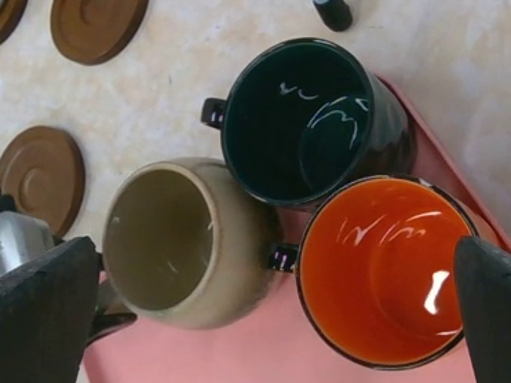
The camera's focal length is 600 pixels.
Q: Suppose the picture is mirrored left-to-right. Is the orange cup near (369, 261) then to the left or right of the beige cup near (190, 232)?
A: Left.
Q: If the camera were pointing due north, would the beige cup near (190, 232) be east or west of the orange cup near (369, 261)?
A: West.
